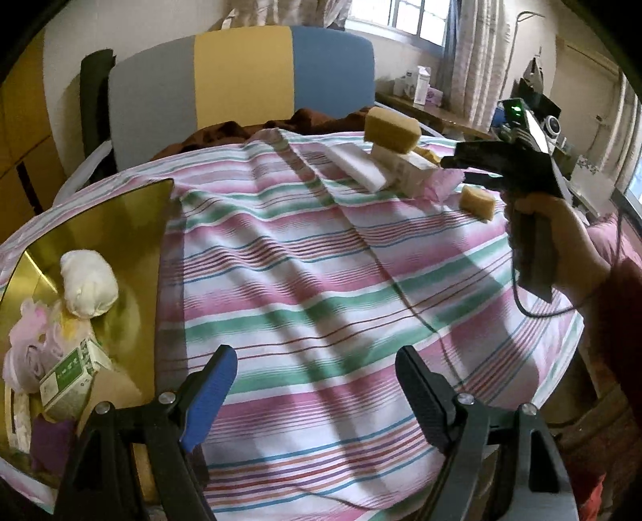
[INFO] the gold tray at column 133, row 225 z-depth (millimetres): 226
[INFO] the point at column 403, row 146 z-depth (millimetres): 299
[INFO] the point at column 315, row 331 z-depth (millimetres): 175
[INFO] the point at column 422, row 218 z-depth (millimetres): 284
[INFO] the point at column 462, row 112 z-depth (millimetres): 1070
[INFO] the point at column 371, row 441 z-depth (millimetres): 129
